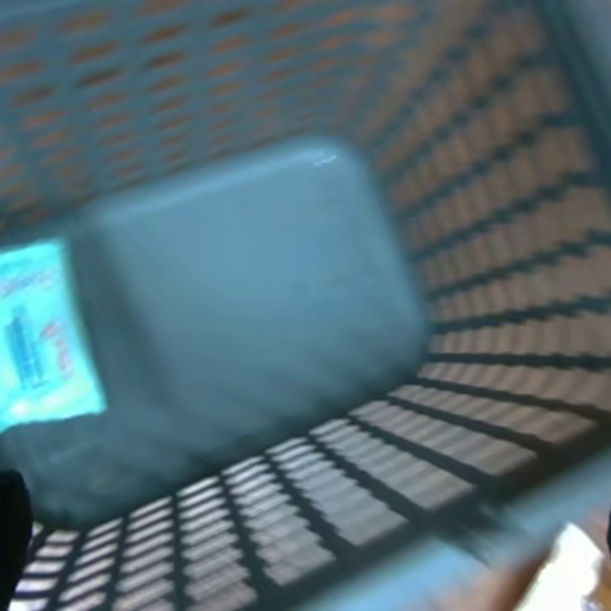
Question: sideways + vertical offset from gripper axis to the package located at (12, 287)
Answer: Left by 21.5 centimeters, then down by 8.9 centimeters.

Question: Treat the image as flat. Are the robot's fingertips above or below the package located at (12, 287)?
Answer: Below.

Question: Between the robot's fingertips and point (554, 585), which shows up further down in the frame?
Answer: Point (554, 585).

